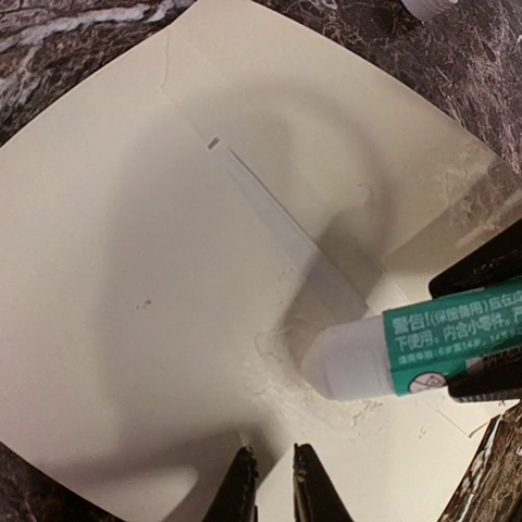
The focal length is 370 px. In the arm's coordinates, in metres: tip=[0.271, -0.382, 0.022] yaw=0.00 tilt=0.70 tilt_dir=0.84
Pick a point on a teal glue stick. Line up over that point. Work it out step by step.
Teal glue stick: pixel (405, 350)
Where the gripper would land: (276, 460)
Error right in the image ≈ 0.018 m
Error up in the image ≈ 0.032 m
Image right, in the arm's axes = (cos(yaw), sin(yaw)) = (cos(0.00), sin(0.00)) = (1.000, 0.000)
Image up, in the arm's axes = (-sin(yaw), cos(yaw)) = (0.000, 1.000)
Move = error right * image right + error up * image up = 0.018 * (1.000, 0.000) + 0.032 * (0.000, 1.000) = (0.018, 0.032) m
Goal = tip + move = (0.271, -0.382) + (0.018, 0.032) = (0.289, -0.350) m
Distance to move = sqrt(0.018^2 + 0.032^2) = 0.037 m
Lined up to begin with (within 0.02 m)? 0.037 >= 0.02, so no
